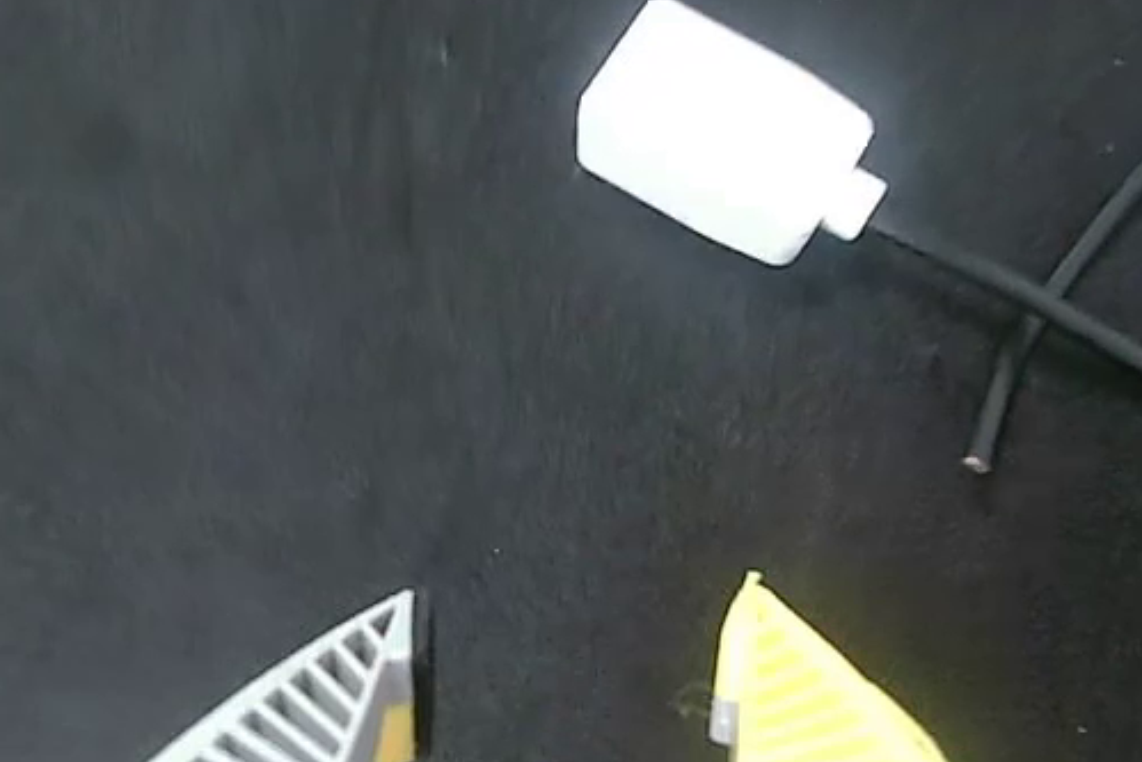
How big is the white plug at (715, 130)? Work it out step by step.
Actual size ~ 5.6 cm
Edge pixels: (602, 66), (868, 218)
Size in the image = sqrt((868 - 602)**2 + (218 - 66)**2) = 306 px
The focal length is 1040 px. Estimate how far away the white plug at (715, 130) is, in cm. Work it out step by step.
Distance = focal length * actual size / size in the image = 1040 * 5.6 / 306 = 19.0 cm
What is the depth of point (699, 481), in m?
0.20
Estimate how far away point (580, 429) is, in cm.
19.9
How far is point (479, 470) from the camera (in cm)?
19.8
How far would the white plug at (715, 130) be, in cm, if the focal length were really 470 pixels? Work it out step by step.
Distance = focal length * actual size / size in the image = 470 * 5.6 / 306 = 8.6 cm
